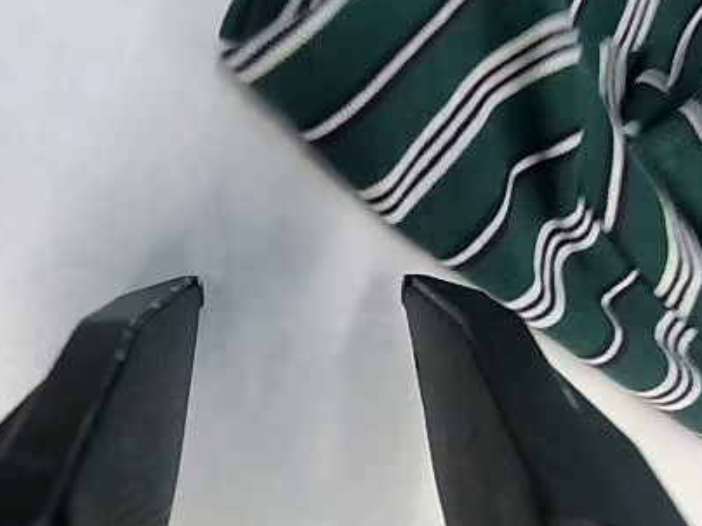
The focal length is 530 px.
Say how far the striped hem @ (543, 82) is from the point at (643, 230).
2 inches

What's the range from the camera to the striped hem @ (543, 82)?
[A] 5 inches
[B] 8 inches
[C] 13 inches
A

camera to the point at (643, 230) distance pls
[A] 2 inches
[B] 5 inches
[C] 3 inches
B

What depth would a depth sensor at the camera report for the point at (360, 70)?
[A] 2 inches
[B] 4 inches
B

